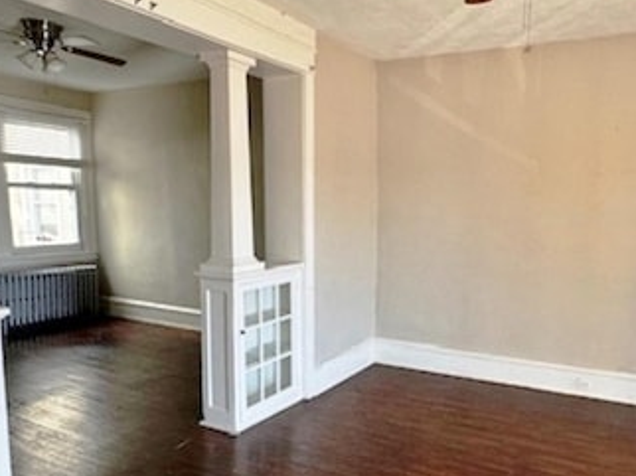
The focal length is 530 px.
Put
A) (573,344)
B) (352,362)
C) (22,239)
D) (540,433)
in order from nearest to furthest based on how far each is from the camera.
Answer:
1. (540,433)
2. (573,344)
3. (352,362)
4. (22,239)

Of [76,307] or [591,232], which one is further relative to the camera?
[76,307]

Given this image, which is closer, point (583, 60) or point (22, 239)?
point (583, 60)

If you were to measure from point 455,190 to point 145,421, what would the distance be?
2.80m

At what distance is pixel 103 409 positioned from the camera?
3.91m

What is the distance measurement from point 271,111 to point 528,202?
2.02 m

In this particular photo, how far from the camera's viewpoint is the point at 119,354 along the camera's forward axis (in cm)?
527

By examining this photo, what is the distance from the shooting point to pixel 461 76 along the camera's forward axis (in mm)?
4131

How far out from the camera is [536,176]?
3825 millimetres

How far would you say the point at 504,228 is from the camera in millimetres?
3983

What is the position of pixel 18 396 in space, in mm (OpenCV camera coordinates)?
(-2113, 1174, 4263)

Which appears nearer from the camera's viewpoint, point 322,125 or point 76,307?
point 322,125

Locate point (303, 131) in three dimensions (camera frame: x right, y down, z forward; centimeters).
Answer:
(-6, -73, 379)

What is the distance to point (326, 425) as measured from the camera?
343 centimetres

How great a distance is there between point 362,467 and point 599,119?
2852mm

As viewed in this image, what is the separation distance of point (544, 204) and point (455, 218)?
2.40ft

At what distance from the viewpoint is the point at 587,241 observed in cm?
361

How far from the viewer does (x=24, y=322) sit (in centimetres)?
616

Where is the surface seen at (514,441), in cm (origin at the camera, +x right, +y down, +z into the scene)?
(123, 127, 304)

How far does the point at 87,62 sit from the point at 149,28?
102 inches

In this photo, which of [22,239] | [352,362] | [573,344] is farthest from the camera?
[22,239]

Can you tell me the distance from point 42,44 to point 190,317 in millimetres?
3001

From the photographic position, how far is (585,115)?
11.8 feet
